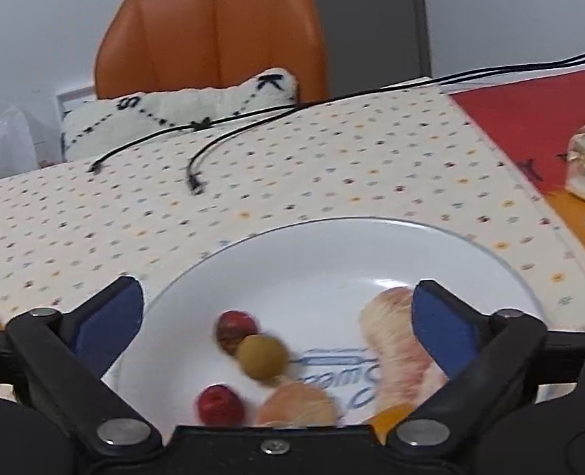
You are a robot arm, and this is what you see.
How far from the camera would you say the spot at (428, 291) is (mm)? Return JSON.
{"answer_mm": 121}
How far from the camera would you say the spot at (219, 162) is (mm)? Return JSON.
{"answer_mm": 499}
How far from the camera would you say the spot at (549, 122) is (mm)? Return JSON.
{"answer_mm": 452}
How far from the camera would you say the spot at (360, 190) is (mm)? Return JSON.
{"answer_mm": 412}
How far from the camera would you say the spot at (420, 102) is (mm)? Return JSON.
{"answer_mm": 536}
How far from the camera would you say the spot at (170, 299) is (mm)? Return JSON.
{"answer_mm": 283}
